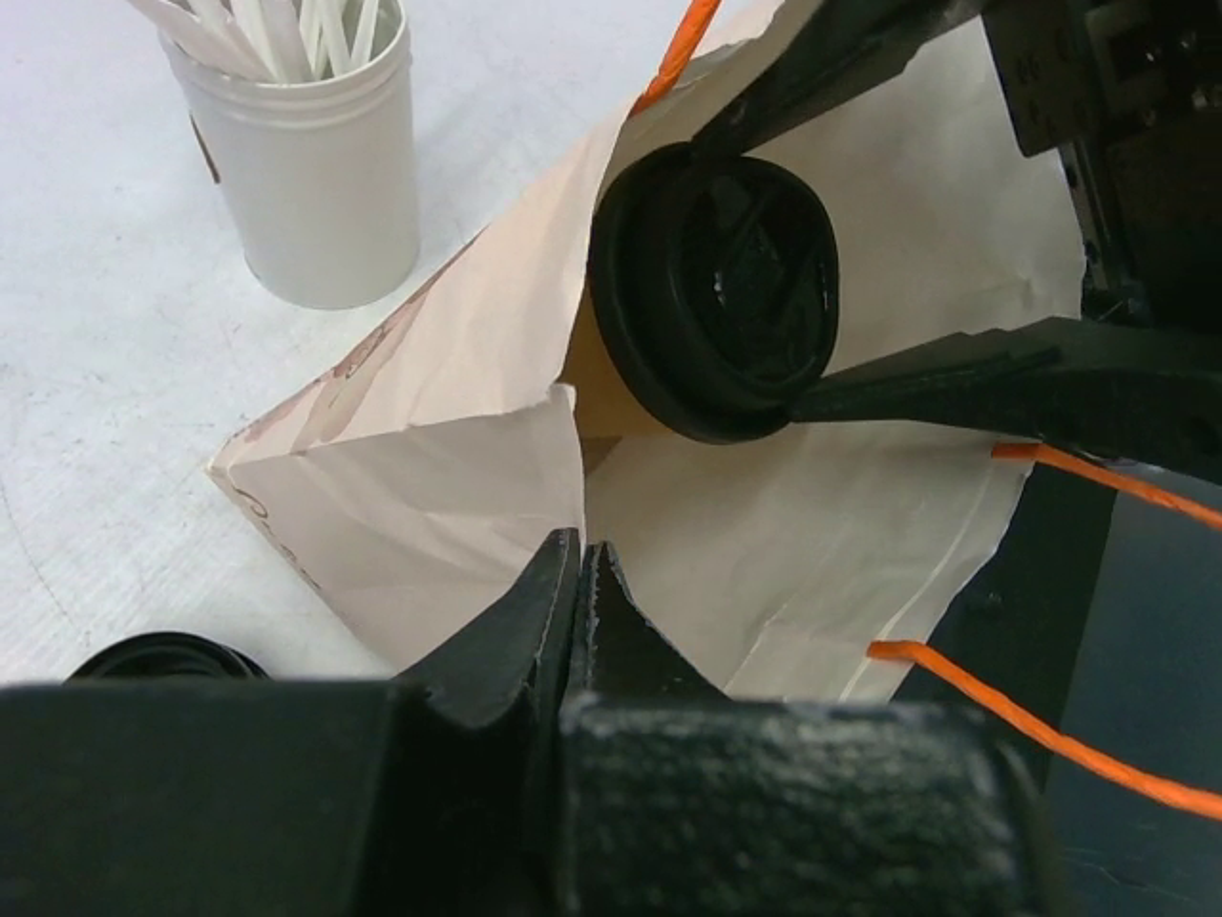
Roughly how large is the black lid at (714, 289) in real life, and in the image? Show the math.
Physical size ≈ 7.7 cm
Opposite edges: (714, 159), (714, 442)
Size in the image = 442 − 159 = 283 px
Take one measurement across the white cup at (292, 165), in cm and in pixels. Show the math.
Physical size ≈ 9.6 cm
Opposite edges: (220, 178), (412, 146)
Size in the image = √((412 − 220)² + (178 − 146)²) = 195 px
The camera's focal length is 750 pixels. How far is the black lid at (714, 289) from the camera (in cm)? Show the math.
Distance from the camera = focal length × physical size ÷ size in the image = 750 × 7.7 ÷ 283 = 20.4 cm
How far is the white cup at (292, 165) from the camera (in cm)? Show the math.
Distance from the camera = focal length × physical size ÷ size in the image = 750 × 9.6 ÷ 195 = 36.9 cm
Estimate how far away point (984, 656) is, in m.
0.420
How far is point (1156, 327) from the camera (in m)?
0.156
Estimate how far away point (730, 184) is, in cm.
20.6
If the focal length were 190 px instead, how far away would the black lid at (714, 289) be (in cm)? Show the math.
Distance from the camera = focal length × physical size ÷ size in the image = 190 × 7.7 ÷ 283 = 5.2 cm
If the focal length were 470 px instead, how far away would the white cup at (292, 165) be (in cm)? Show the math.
Distance from the camera = focal length × physical size ÷ size in the image = 470 × 9.6 ÷ 195 = 23.1 cm
